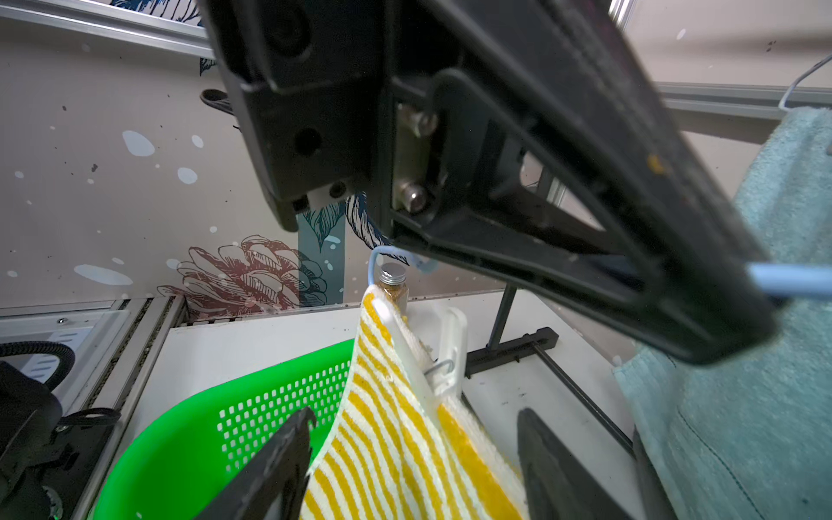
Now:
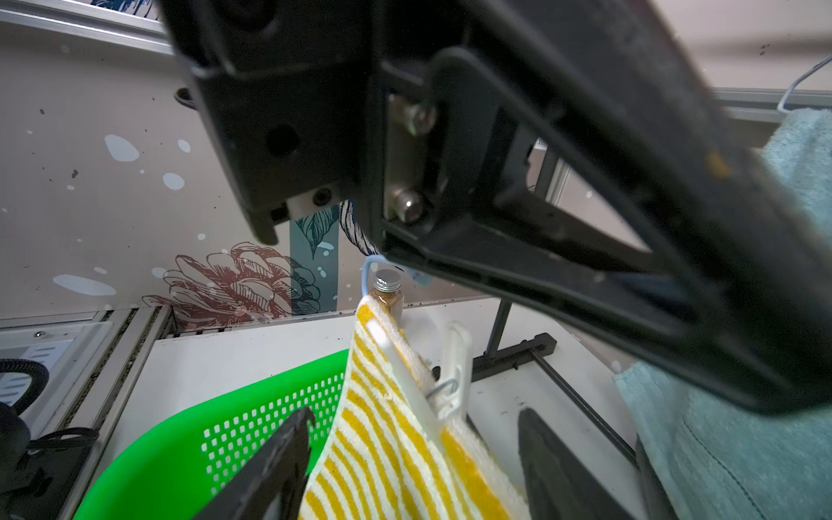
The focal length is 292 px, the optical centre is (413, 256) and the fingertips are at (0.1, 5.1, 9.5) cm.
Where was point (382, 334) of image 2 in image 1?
[385, 309]
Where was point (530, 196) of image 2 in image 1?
[523, 191]
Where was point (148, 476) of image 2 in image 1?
[168, 453]
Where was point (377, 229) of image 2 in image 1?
[386, 218]
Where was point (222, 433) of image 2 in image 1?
[237, 415]
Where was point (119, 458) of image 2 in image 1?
[139, 437]
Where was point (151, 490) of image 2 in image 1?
[170, 467]
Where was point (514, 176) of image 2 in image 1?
[508, 172]
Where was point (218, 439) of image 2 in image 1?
[233, 420]
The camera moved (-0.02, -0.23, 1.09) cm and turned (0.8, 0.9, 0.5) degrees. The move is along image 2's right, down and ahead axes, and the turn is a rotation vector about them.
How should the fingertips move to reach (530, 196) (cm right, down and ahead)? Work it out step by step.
In image 1: (523, 191)
Lens distortion: small
With the camera's turn undone = (523, 191) rotated by (-0.8, -0.9, -0.5) degrees = (517, 195)
Shift in x = 517 - 530 = -13 px
Pixels from centre = 517 - 413 = 104 px
Depth = (focal length * move right - pixels from centre * move ahead) / shift = (292 * (-0.02) - 104 * 1.09) / (-13) = (-5.84 - 113.36) / (-13) = -119.2 / (-13) = 9.2 cm
Right of the camera = (x - centre x) * depth / focal length = (530 - 413) * 9.2 / 292 = 3.7 cm
Down from the camera = (y - centre y) * depth / focal length = (196 - 256) * 9.2 / 292 = -1.9 cm
From the fingertips = (right, down, depth) - fingertips = (3.7, -1.9, 9.2) - (0.1, 5.1, 9.5) = (3.6, -7.0, -0.3) cm
Between the fingers? no
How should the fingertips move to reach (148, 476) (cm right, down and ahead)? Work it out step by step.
In image 1: (168, 453)
Lens distortion: small, but non-square pixels can throw off triangulation
Depth by eye: about 21.9 cm
Right of the camera: about -19.9 cm
Down from the camera: about 15.4 cm
From the fingertips = (right, down, depth) - fingertips = (-19.9, 15.4, 21.9) - (0.1, 5.1, 9.5) = (-20.0, 10.3, 12.4) cm
Between the fingers? no
